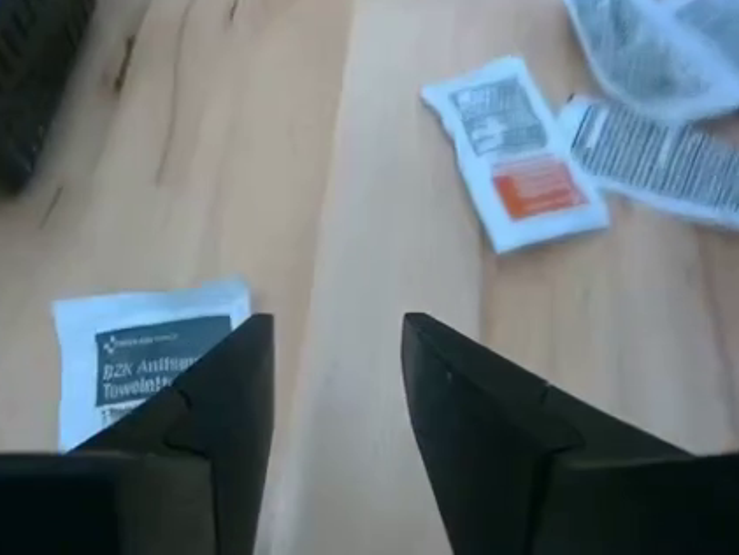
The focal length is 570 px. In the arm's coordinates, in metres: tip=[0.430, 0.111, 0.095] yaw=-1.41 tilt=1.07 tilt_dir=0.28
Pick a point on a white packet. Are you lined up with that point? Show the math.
White packet: at (538, 201)
Where the gripper would land if lowered straight down: (364, 418)
Error right in the picture ≈ 0.053 m
Error up in the picture ≈ 0.051 m
Picture right, in the arm's axes = (cos(yaw), sin(yaw)) = (cos(-1.41), sin(-1.41)) = (0.160, -0.987)
Picture up, in the arm's axes = (-sin(yaw), cos(yaw)) = (0.987, 0.160)
Move = error right × picture right + error up × picture up = 0.053 × (0.160, -0.987) + 0.051 × (0.987, 0.160) = (0.059, -0.044) m
Target = tip + move = (0.430, 0.111) + (0.059, -0.044) = (0.489, 0.067) m
Distance to move = √(0.059² + (-0.044)²) = 0.074 m
Lined up (within 0.02 m)? 0.074 ≥ 0.02, so no
